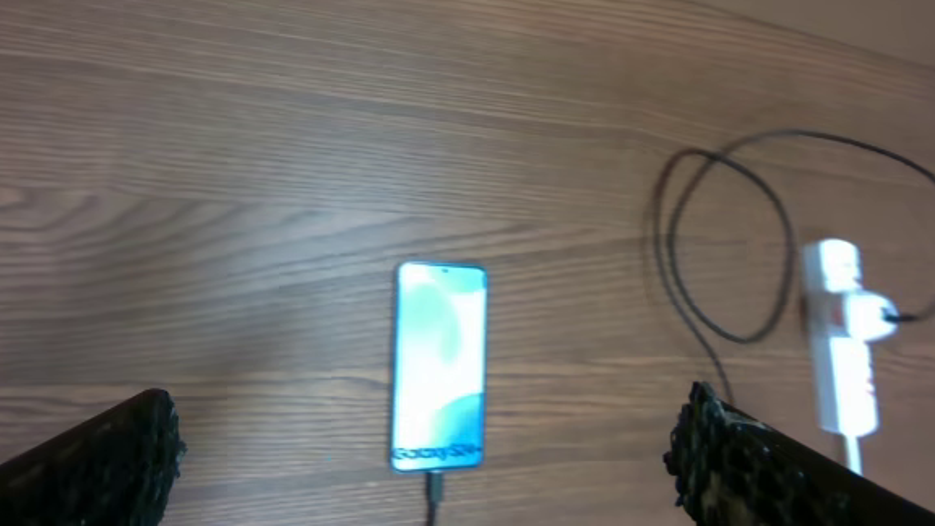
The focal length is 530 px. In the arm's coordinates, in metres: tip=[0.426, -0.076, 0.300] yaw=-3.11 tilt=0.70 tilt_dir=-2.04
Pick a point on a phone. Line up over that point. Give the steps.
Phone: pixel (440, 289)
Spot straight below the gripper: (271, 338)
Offset right in the image ≈ 0.126 m
Offset up in the image ≈ 0.038 m
Image right, in the arm's axes = (cos(yaw), sin(yaw)) = (cos(-3.11), sin(-3.11)) = (-1.000, -0.032)
Image up, in the arm's axes = (-sin(yaw), cos(yaw)) = (0.032, -1.000)
Move = offset right × image right + offset up × image up = 0.126 × (-1.000, -0.032) + 0.038 × (0.032, -1.000) = (-0.125, -0.042) m
New position = tip + move = (0.426, -0.076) + (-0.125, -0.042) = (0.301, -0.118) m
Length of the move = √((-0.125)² + (-0.042)²) = 0.132 m
Already lined up (within 0.02 m)? 0.132 ≥ 0.02, so no
